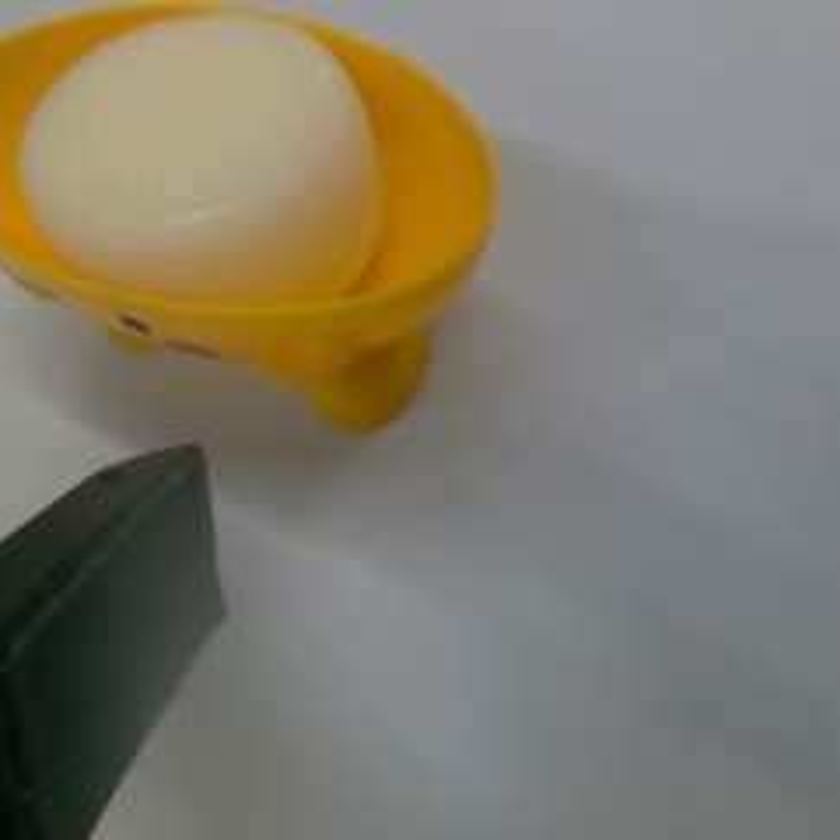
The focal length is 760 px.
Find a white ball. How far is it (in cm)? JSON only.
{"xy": [201, 176], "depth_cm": 13.4}
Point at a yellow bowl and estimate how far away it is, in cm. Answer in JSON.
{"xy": [341, 344], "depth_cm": 13.7}
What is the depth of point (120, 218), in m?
0.13
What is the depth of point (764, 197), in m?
0.20
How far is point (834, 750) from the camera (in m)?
0.14
